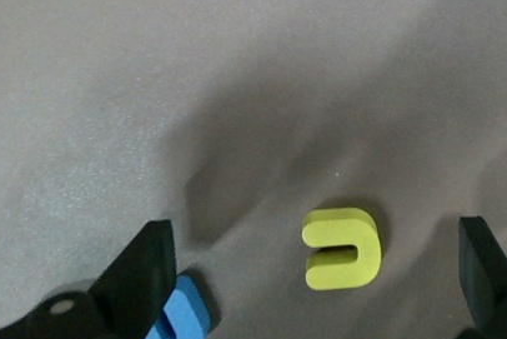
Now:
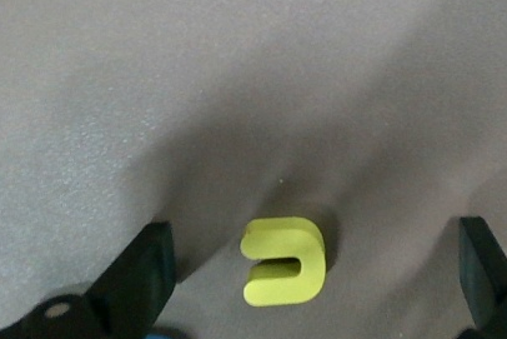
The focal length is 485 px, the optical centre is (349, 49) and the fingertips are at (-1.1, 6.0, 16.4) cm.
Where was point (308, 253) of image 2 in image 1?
[365, 241]
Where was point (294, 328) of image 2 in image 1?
[350, 310]
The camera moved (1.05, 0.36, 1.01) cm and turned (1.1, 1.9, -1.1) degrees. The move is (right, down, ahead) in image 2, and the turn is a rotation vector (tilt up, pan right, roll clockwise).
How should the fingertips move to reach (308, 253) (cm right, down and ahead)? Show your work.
In image 1: (365, 241)
Lens distortion: small
Corrected for the turn = (365, 241) rotated by (-1.1, -1.9, 1.1) degrees = (345, 252)
Shift in x = 345 - 308 = 37 px
Pixels from centre = 345 - 349 = -4 px
Depth = (focal length * move right - pixels from centre * move ahead) / shift = (485 * 1.05 - (-4) * 1.01) / 37 = (509.25 - (-4.04)) / 37 = 513.29 / 37 = 13.9 cm
Right of the camera = (x - centre x) * depth / focal length = (308 - 349) * 13.9 / 485 = -1.2 cm
Down from the camera = (y - centre y) * depth / focal length = (253 - 49) * 13.9 / 485 = 5.8 cm
Offset = (right, down, depth) - fingertips = (-1.2, 5.8, 13.9) - (-1.1, 6.0, 16.4) = (-0.1, -0.2, -2.5) cm
If I closed now, would that point be between the fingertips? yes
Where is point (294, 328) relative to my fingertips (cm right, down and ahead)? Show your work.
In image 1: (350, 310)
Lens distortion: small
Corrected for the turn = (350, 310) rotated by (-1.1, -1.9, 1.1) degrees = (329, 322)
Shift in x = 329 - 294 = 35 px
Pixels from centre = 329 - 349 = -20 px
Depth = (focal length * move right - pixels from centre * move ahead) / shift = (485 * 1.05 - (-20) * 1.01) / 35 = (509.25 - (-20.2)) / 35 = 529.45 / 35 = 15.1 cm
Right of the camera = (x - centre x) * depth / focal length = (294 - 349) * 15.1 / 485 = -1.7 cm
Down from the camera = (y - centre y) * depth / focal length = (328 - 49) * 15.1 / 485 = 8.7 cm
Offset = (right, down, depth) - fingertips = (-1.7, 8.7, 15.1) - (-1.1, 6.0, 16.4) = (-0.6, 2.7, -1.3) cm
If I closed now, would that point be between the fingertips? no
